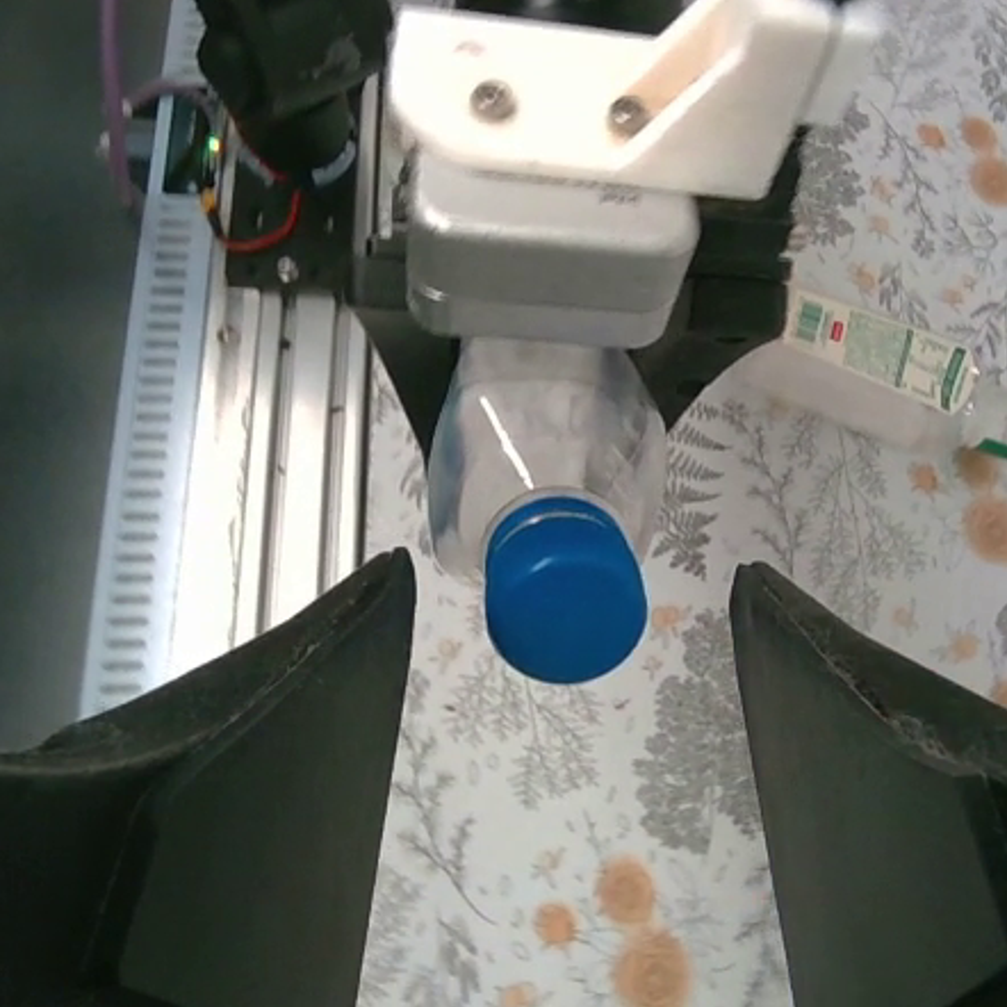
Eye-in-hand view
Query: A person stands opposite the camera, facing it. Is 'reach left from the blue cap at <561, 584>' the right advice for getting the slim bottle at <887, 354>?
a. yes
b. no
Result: a.
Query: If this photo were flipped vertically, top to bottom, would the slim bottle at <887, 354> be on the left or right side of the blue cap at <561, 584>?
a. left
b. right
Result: b.
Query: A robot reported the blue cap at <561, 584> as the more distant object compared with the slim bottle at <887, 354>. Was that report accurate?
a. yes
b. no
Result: b.
